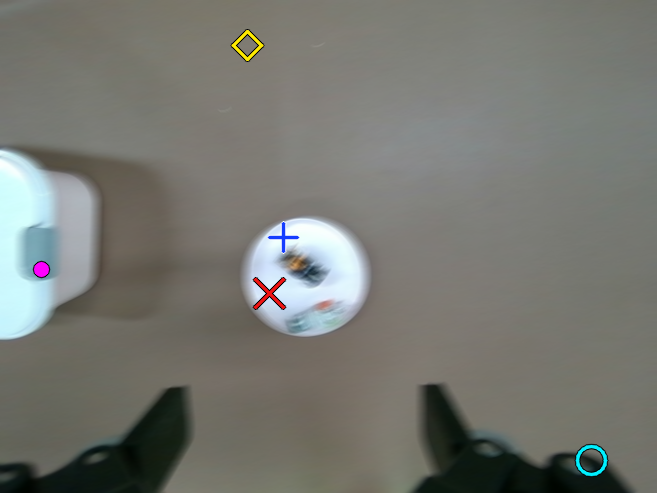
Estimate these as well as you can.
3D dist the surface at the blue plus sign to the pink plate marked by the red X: 9.2 cm
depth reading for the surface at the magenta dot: 47.7 cm
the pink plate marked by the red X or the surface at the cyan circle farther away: the pink plate marked by the red X
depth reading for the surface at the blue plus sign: 61.7 cm
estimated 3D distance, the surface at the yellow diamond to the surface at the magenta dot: 41.2 cm
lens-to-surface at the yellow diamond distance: 58.5 cm
